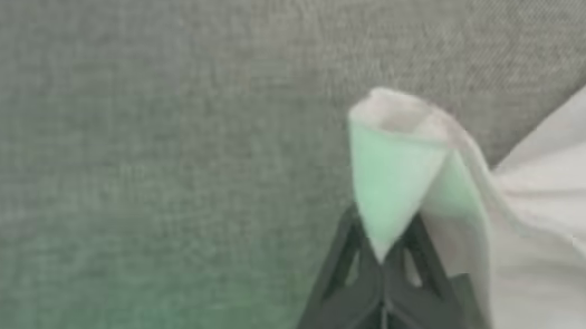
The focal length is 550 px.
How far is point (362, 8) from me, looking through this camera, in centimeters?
13.9 cm
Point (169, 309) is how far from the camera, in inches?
4.5 in
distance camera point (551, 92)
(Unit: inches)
5.1 in
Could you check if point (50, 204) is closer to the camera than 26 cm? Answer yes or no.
yes
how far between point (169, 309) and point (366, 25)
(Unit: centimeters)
8.0 cm
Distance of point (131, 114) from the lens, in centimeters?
12.9 cm
